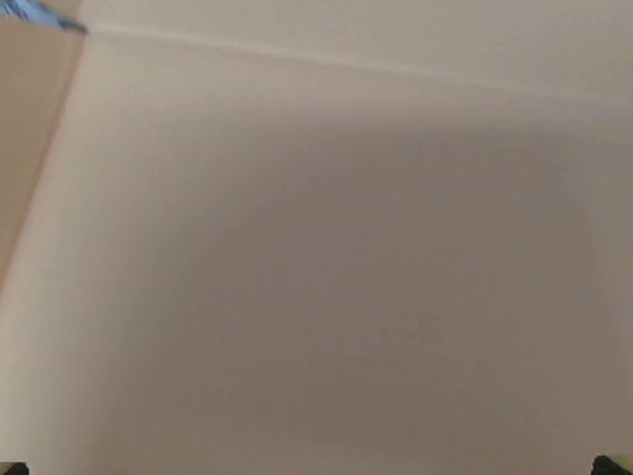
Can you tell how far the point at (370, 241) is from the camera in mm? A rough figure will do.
134 millimeters from the camera.
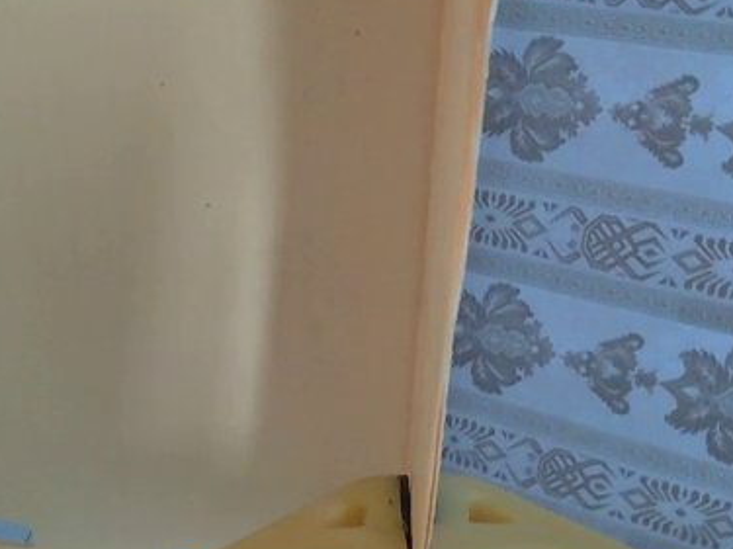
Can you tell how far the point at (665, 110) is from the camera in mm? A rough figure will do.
387 millimeters from the camera.
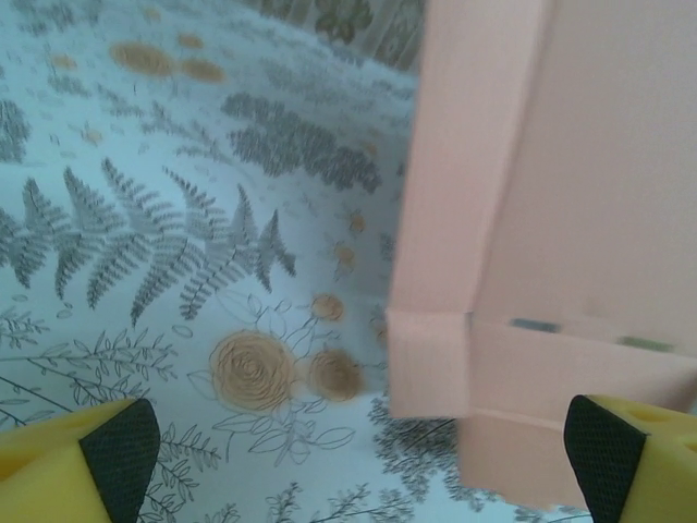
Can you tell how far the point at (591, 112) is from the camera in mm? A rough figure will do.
141 millimeters from the camera.
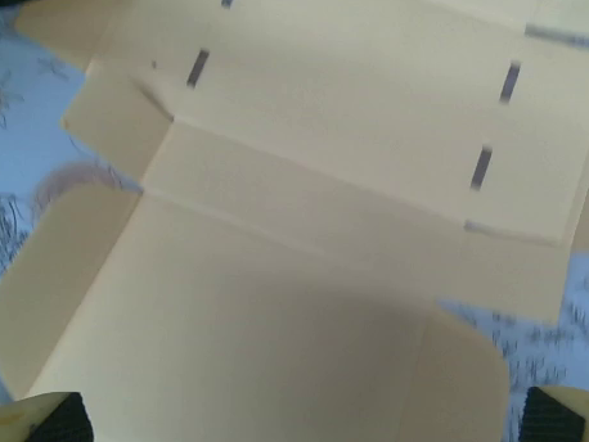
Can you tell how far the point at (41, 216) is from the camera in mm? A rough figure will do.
230 millimeters from the camera.
